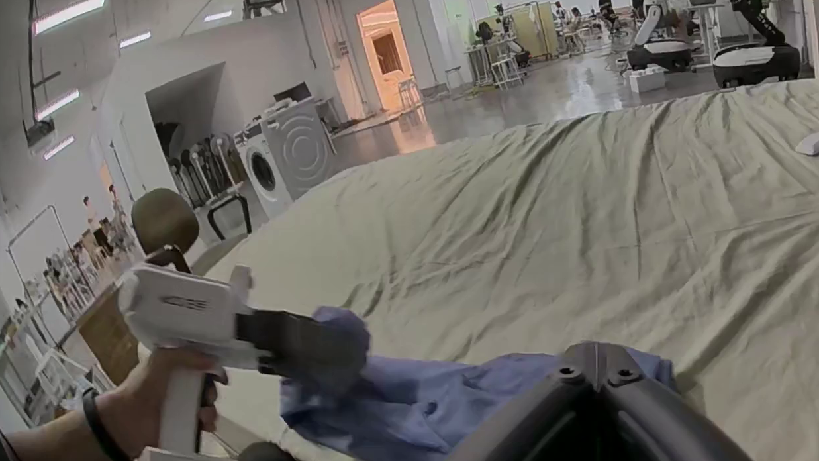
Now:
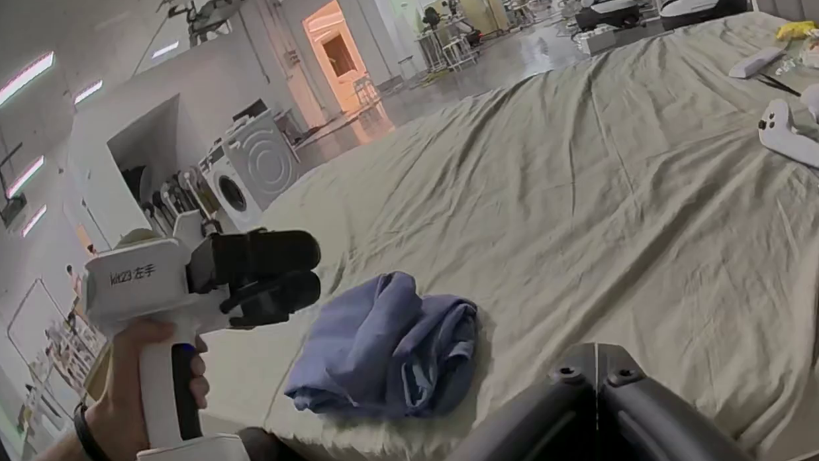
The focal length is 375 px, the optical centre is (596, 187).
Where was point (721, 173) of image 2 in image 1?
[791, 261]
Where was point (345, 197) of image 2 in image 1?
[386, 210]
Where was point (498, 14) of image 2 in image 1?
[549, 39]
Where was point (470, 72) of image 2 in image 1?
[515, 92]
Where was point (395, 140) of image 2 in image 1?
[442, 156]
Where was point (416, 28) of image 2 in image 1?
[468, 40]
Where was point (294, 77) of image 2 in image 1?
[340, 67]
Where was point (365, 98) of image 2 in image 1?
[407, 100]
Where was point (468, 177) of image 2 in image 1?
[524, 218]
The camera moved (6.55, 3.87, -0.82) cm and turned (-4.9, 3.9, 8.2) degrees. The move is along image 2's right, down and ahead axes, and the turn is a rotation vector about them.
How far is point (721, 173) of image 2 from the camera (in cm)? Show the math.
Match in image 1: (791, 261)
Lens distortion: too large to triangulate
Estimated depth ≈ 45.6 cm
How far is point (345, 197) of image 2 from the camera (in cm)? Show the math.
Match in image 1: (386, 210)
Lens distortion: too large to triangulate
Estimated depth ≈ 81.6 cm
